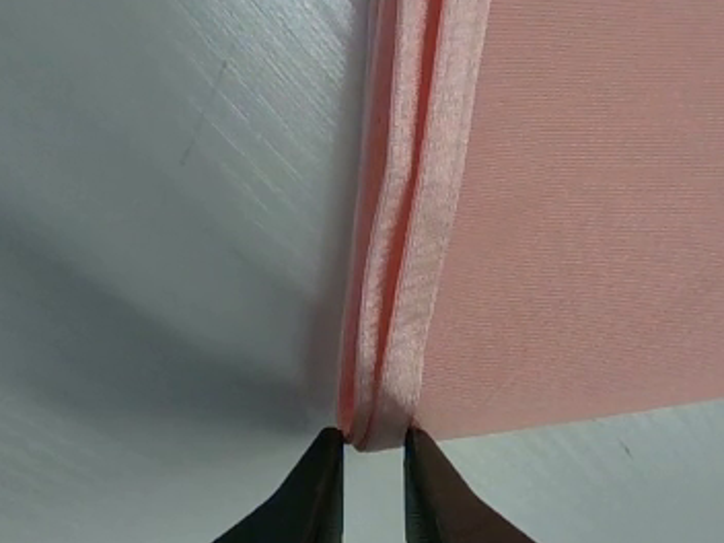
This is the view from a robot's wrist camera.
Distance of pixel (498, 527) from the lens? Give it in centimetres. 9.6 centimetres
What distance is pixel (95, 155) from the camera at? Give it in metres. 0.115 metres
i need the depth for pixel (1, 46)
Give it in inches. 4.1 inches
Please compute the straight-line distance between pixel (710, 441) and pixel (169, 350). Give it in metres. 0.139 metres
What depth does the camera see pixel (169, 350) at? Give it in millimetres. 135 millimetres
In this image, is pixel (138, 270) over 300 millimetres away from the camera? no
